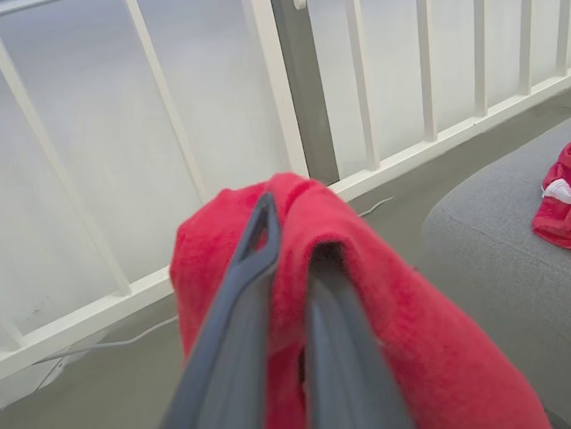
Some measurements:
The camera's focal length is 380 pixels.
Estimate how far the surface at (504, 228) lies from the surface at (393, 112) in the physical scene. roughly 70.6 cm
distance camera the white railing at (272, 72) roughly 67.1 cm
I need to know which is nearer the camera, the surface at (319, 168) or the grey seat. the grey seat
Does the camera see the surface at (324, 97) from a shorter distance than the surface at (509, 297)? nope
